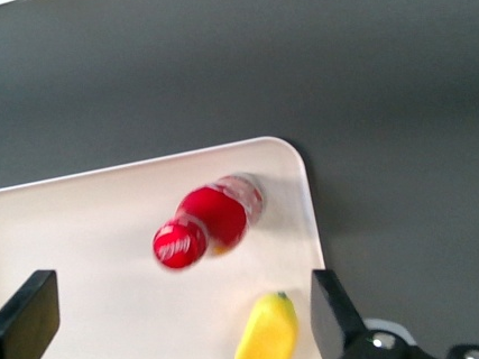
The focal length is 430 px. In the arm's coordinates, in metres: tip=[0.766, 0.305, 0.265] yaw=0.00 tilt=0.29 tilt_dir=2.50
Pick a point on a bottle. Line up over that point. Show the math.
Bottle: at (208, 223)
Going straight down, the gripper lands at: (264, 197)
Offset right in the image ≈ -0.025 m
Offset up in the image ≈ -0.006 m
Image right, in the arm's axes = (cos(yaw), sin(yaw)) = (cos(0.00), sin(0.00)) = (1.000, 0.000)
Image up, in the arm's axes = (-sin(yaw), cos(yaw)) = (0.000, 1.000)
Move = offset right × image right + offset up × image up = -0.025 × (1.000, 0.000) + (-0.006) × (0.000, 1.000) = (-0.025, -0.006) m
New position = tip + move = (0.766, 0.305) + (-0.025, -0.006) = (0.741, 0.299) m
Length of the move = √((-0.025)² + (-0.006)²) = 0.026 m
Lined up before the move (within 0.02 m)? 0.026 ≥ 0.02, so no
